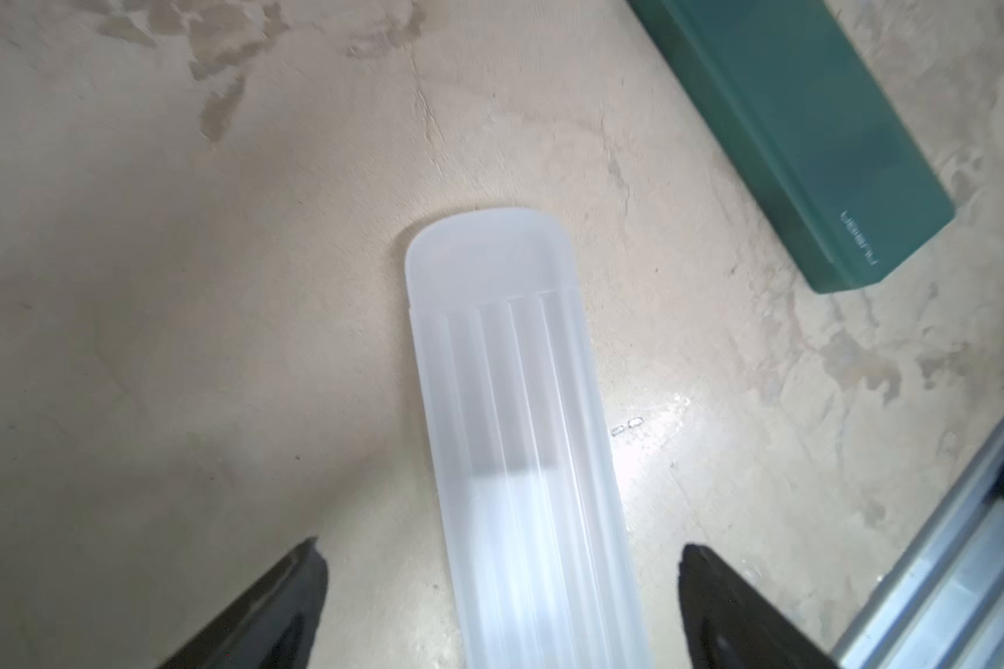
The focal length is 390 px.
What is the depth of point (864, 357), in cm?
20.6
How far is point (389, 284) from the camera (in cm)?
17.6
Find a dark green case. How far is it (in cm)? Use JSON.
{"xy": [776, 79], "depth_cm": 19.3}
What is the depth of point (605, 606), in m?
0.176
